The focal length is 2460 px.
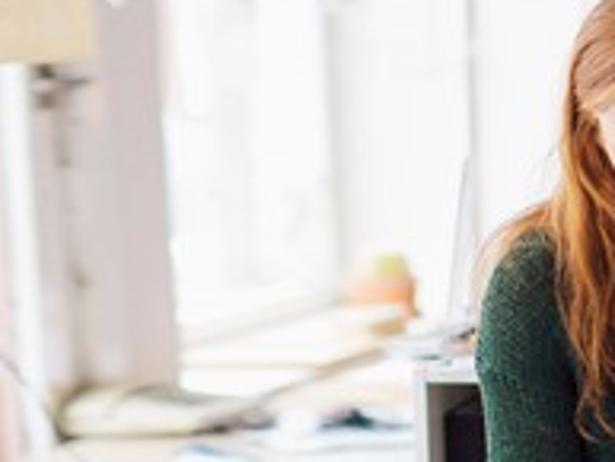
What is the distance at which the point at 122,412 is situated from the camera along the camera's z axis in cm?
398

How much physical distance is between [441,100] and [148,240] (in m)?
1.74

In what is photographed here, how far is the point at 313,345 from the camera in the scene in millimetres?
5042

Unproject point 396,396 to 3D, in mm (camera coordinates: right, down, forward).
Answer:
(156, 291, 4325)

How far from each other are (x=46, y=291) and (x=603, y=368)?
204cm

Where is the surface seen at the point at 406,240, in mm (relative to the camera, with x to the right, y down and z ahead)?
(243, 24, 6076)

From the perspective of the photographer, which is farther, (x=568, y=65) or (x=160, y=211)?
(x=160, y=211)

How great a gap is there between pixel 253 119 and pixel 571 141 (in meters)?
3.49

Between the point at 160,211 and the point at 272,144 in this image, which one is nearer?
the point at 160,211

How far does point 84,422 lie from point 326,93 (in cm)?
212

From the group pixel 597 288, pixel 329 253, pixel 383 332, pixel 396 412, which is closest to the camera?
pixel 597 288

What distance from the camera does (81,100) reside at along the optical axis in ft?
13.3

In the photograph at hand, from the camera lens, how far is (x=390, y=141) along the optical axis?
6.03 meters

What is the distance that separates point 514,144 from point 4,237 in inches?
68.3

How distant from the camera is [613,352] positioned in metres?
2.15

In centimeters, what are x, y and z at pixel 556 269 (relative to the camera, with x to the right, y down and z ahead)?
(22, 3, 219)

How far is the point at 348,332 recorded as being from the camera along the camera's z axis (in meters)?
5.20

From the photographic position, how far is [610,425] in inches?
85.0

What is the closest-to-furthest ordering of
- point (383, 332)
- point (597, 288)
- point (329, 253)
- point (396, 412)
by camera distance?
point (597, 288)
point (396, 412)
point (383, 332)
point (329, 253)

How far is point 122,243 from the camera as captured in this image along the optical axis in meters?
4.14

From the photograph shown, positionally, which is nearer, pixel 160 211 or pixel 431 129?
pixel 160 211

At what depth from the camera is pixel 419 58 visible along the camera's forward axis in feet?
19.1

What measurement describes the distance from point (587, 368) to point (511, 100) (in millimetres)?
3370
